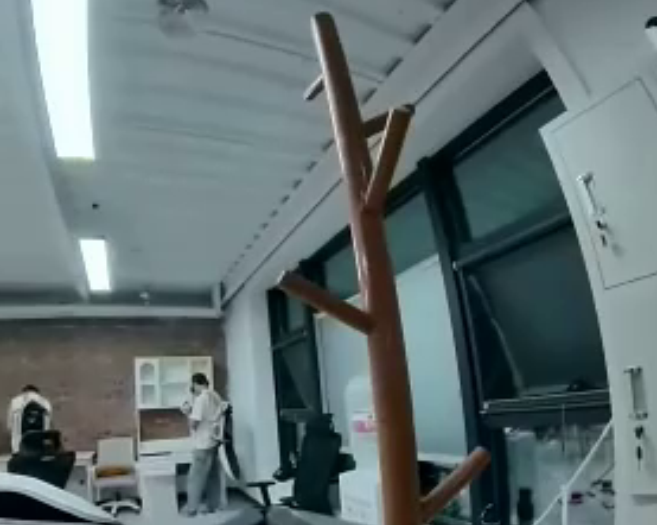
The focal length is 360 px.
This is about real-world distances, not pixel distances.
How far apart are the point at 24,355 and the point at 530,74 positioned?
213.01 inches

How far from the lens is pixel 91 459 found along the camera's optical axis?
10.499 feet

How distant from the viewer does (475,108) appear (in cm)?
190.4

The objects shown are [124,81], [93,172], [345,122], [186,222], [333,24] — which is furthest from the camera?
[186,222]

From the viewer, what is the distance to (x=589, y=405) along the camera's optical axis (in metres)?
1.269

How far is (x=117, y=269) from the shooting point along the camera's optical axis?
361.5 cm

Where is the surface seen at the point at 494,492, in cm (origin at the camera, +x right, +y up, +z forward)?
(94.1, -118.2, 161.6)

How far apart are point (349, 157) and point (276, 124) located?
2049mm

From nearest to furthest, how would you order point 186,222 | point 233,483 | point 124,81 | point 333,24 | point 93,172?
1. point 333,24
2. point 124,81
3. point 93,172
4. point 186,222
5. point 233,483

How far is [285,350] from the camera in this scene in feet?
12.642

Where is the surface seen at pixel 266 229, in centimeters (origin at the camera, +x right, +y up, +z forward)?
(-58.0, 32.6, 339.3)

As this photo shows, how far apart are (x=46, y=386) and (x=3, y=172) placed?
113.51 inches

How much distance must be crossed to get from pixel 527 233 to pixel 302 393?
262.0cm

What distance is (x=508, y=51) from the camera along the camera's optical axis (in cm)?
154.4

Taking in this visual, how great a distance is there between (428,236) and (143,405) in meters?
3.798

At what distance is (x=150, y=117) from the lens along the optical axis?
1.935 meters

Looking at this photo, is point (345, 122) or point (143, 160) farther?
point (143, 160)

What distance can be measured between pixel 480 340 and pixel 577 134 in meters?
1.273

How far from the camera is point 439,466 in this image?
2019 mm

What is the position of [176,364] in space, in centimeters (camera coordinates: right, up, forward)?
(-195.8, -129.1, 418.7)

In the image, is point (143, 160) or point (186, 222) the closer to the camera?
point (143, 160)

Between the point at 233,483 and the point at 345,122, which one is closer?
the point at 345,122

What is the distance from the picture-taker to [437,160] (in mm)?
2280
